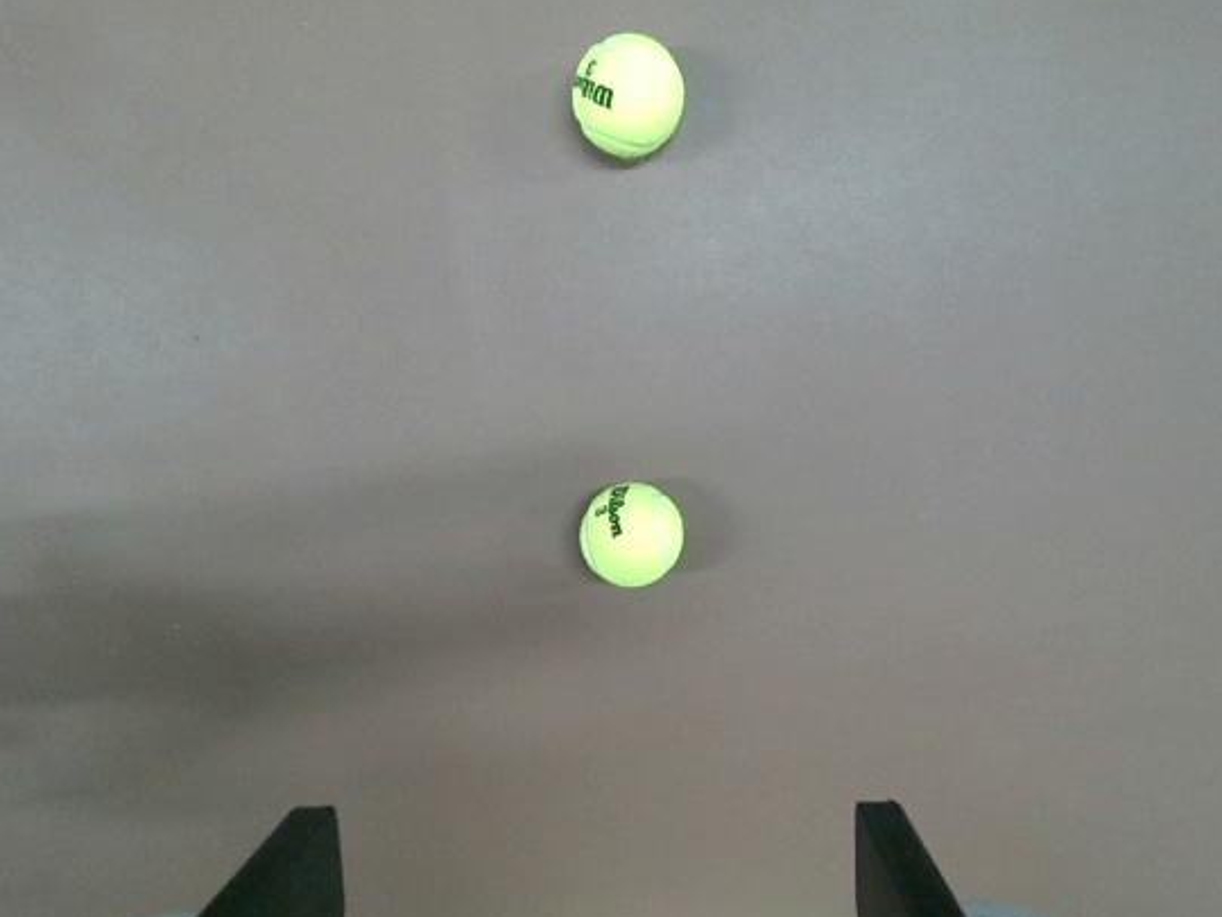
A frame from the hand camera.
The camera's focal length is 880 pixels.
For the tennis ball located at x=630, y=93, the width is 6.6 cm.
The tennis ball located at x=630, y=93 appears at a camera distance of 50.7 cm.
